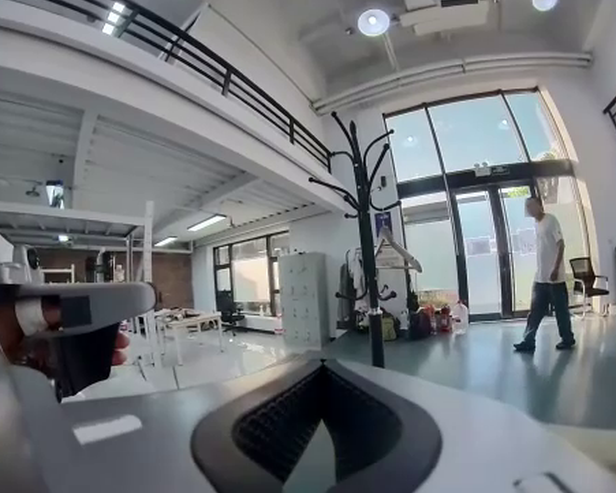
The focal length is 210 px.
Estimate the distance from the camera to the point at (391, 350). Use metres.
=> 2.39
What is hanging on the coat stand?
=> A light-coloured clothes hanger.
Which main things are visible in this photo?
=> The photo shows a coat stand, a walking person, glass doors, lockers, tables, chairs, windows and an upper-level railing.
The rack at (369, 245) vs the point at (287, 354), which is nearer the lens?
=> rack at (369, 245)
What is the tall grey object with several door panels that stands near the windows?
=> It is a set of lockers.
